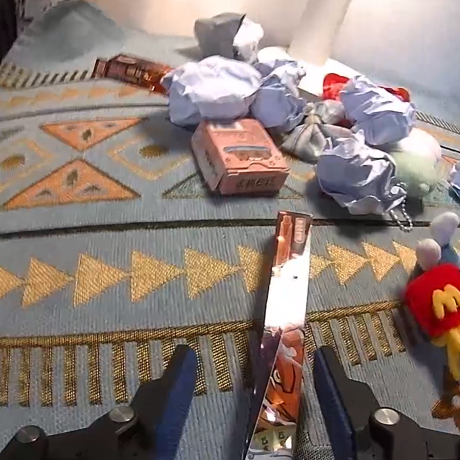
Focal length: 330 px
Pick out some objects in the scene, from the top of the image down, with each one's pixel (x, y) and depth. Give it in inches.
grey fabric pouch: [307, 141], 8.9 in
small pink box: [239, 156], 7.1 in
light green plush toy: [420, 174], 8.4 in

